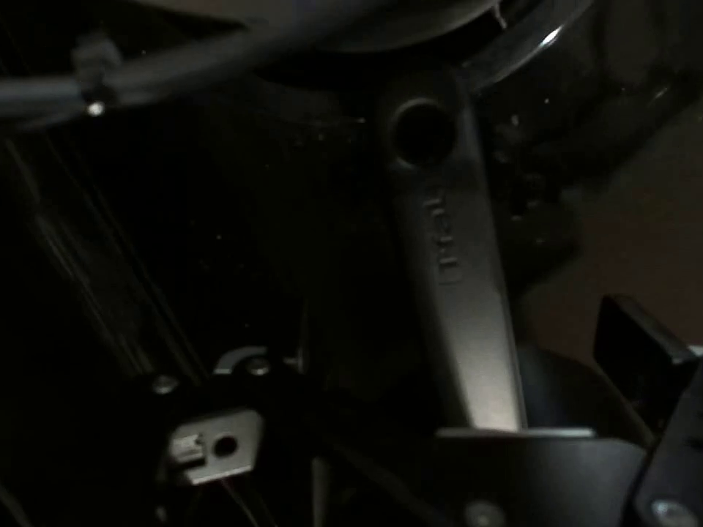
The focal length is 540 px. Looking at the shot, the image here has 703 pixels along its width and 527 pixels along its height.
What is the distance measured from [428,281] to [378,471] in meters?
0.08

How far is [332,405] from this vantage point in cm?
9.5

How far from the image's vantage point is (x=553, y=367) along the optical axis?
0.25 meters

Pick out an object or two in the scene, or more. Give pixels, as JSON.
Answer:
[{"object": "cable", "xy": [29, 95]}]

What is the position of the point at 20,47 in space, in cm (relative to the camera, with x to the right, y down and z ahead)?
(-13.6, -8.9, 22.2)

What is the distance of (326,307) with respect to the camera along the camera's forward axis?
9.94 inches

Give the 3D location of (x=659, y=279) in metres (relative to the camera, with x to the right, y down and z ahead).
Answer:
(0.133, 0.007, 0.231)

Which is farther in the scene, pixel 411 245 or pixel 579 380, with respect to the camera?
pixel 579 380

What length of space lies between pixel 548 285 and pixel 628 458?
0.16 metres

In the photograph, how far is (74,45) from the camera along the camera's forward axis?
0.22 meters

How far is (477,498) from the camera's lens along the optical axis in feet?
0.23

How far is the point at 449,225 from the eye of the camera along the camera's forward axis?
153 mm

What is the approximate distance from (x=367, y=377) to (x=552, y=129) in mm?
141

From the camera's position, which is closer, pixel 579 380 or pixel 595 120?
pixel 595 120

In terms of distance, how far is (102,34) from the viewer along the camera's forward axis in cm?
21.2

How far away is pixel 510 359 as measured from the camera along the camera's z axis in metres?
0.16

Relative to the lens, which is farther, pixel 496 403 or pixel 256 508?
pixel 256 508

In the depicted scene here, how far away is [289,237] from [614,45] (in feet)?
0.49
